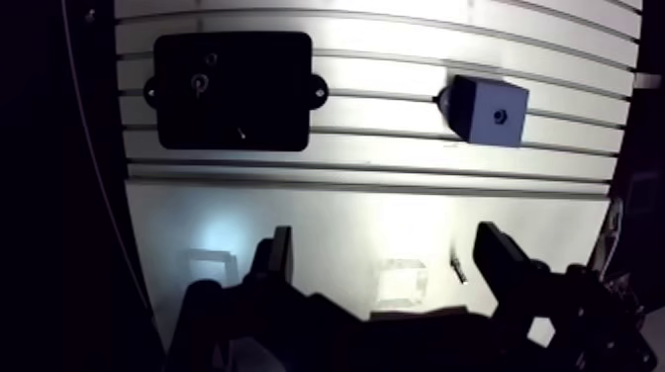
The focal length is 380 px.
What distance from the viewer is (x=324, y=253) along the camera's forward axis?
21.60 inches

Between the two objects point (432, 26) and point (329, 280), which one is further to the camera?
point (329, 280)

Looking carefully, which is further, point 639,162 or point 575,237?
point 639,162

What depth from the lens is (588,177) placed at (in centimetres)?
51.7

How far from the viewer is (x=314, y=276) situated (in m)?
0.57

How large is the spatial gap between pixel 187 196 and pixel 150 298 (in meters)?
0.21

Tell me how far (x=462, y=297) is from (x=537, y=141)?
28.3 centimetres

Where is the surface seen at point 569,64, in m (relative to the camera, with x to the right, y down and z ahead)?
(0.367, -0.183, 0.444)

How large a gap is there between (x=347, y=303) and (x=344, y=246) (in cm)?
10.8

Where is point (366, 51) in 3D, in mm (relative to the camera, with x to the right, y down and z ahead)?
(61, -173, 453)

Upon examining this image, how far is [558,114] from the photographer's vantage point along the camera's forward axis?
1.583 feet

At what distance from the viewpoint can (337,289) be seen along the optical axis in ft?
1.90

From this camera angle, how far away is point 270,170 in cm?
51.1

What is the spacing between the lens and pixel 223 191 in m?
0.51

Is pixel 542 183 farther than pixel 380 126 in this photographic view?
Yes

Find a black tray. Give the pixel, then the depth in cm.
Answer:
(276, 119), 47.2 cm

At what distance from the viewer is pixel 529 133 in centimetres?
48.8

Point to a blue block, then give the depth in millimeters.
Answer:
[472,103], 406 millimeters

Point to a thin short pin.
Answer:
[242,136]

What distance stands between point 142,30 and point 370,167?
36.0cm
